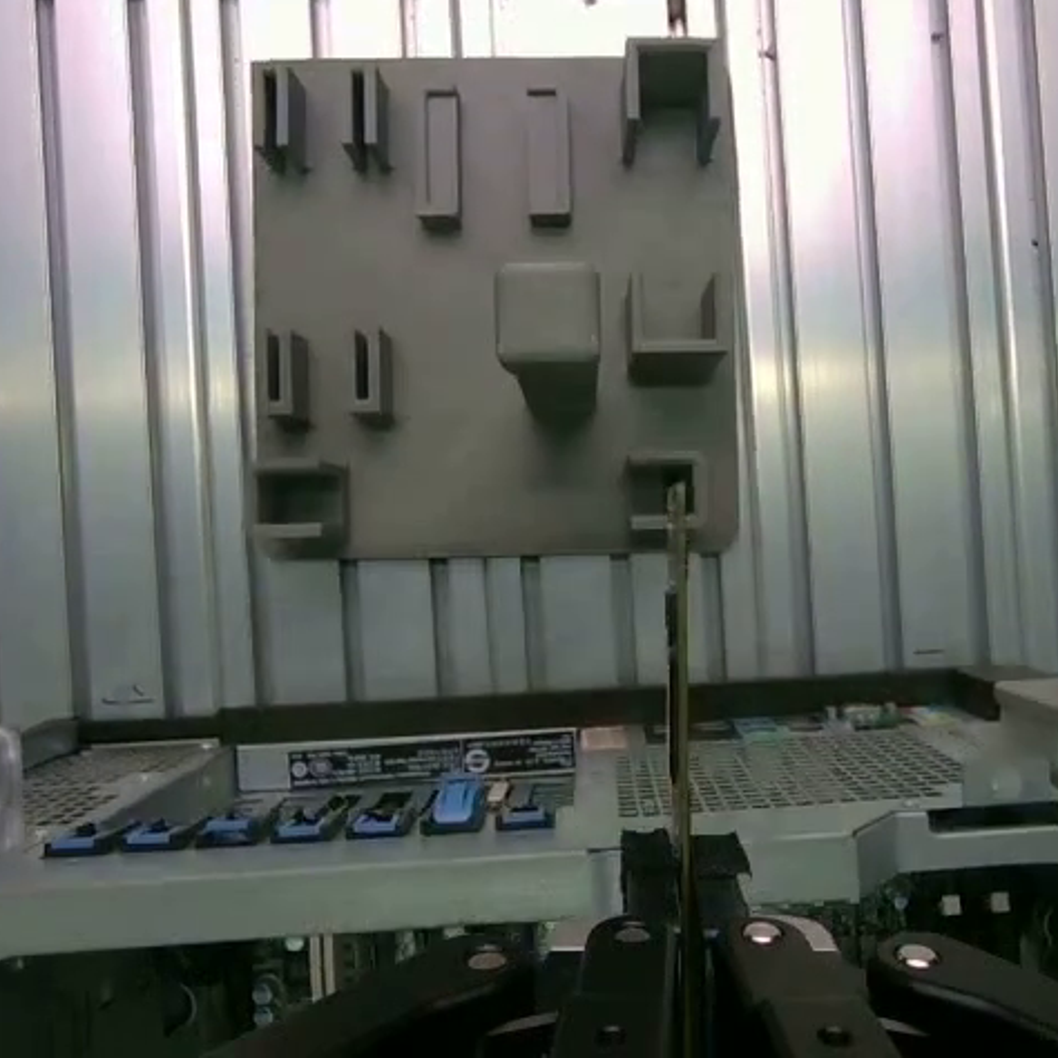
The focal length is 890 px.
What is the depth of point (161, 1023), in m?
0.306
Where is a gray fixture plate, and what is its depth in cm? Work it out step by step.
Location: (460, 476)
Edge pixels: (490, 61), (501, 555)
Size in pixels = sqrt((501 - 490)**2 + (555 - 61)**2) = 494 px
Real size ~ 21.6 cm
Distance = focal length * real size / size in pixels = 890 * 21.6 / 494 = 38.9 cm
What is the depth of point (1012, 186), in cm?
40.0
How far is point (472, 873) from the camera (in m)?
0.218
